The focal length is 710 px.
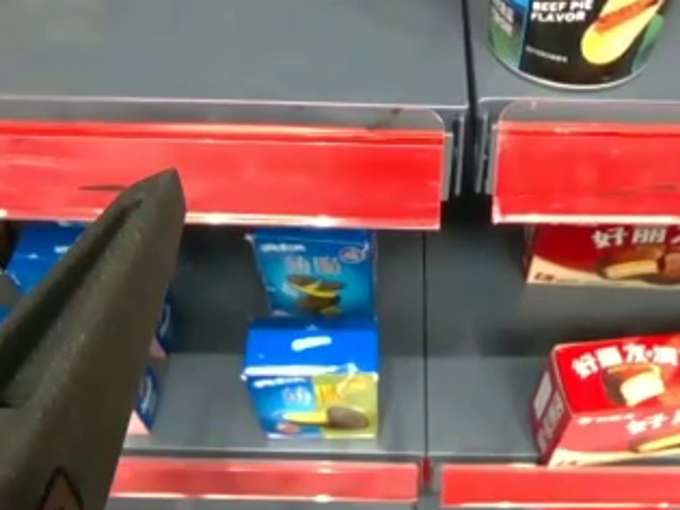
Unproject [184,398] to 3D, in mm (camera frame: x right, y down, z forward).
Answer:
(-134, 125, 640)

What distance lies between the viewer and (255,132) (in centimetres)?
26.4

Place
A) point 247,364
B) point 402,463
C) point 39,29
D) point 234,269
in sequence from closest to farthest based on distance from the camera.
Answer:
1. point 39,29
2. point 247,364
3. point 402,463
4. point 234,269

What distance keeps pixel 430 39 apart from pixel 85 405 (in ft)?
0.746

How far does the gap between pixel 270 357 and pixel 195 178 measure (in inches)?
10.43

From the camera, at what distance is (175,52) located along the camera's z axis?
0.284 m

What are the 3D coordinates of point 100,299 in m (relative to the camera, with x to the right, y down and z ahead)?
(-0.031, 0.006, 0.095)

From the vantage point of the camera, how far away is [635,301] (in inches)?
25.86

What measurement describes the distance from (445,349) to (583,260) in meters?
0.154

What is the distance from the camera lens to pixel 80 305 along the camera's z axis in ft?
0.310

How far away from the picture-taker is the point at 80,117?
27.6 cm

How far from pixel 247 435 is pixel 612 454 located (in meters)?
0.303

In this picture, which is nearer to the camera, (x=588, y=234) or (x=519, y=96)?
(x=519, y=96)

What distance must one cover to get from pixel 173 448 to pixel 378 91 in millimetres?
444

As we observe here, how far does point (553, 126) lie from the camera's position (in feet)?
0.822

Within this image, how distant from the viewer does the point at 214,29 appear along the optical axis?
0.291 meters

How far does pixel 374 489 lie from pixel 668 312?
31.9 centimetres

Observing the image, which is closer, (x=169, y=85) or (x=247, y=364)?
(x=169, y=85)

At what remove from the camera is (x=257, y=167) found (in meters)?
0.270

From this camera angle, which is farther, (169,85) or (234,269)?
(234,269)

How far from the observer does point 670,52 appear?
0.858 ft

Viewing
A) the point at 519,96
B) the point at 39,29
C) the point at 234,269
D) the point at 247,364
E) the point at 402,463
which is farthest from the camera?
the point at 234,269

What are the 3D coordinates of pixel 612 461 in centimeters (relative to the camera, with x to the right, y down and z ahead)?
(22.4, 17.0, 56.7)
